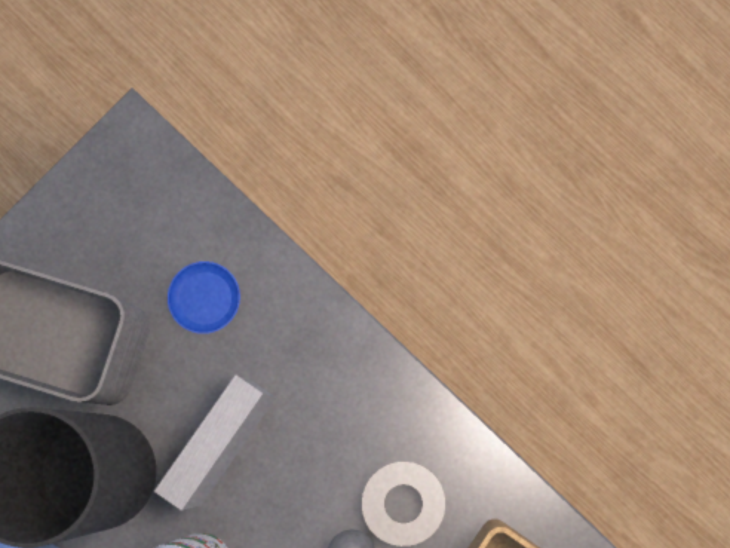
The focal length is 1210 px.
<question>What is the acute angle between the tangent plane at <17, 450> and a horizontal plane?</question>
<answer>90 deg</answer>
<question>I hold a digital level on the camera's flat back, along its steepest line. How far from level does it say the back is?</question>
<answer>9 deg</answer>
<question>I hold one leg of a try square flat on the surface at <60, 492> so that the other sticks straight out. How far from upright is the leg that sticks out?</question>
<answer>0 deg</answer>
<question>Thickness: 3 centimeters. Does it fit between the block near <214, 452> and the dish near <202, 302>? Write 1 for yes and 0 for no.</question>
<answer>1</answer>
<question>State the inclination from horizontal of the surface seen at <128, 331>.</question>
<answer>90 deg</answer>
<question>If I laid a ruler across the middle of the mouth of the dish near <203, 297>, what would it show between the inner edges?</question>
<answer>6 centimeters</answer>
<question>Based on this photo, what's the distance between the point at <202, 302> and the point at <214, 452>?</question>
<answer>15 centimeters</answer>
